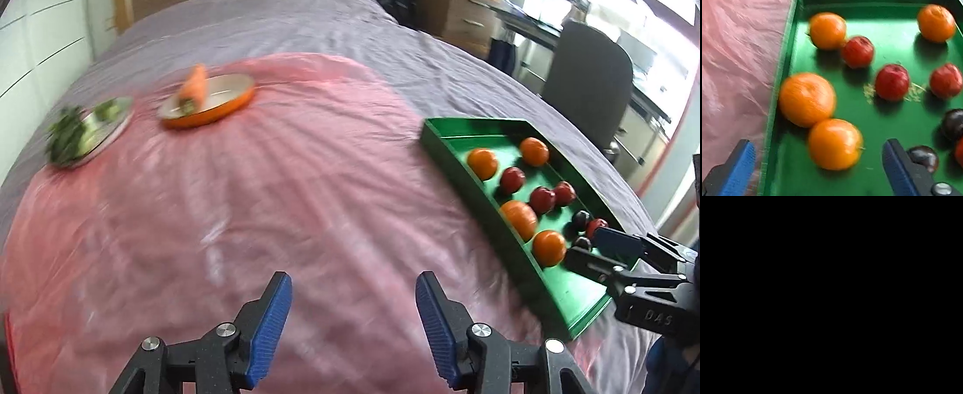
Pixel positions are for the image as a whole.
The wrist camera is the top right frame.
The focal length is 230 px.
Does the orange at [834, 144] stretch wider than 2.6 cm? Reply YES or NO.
YES
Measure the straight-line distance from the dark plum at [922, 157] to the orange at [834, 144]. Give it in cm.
6.4
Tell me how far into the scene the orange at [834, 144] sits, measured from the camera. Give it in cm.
15.2
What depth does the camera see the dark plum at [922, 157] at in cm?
14.5
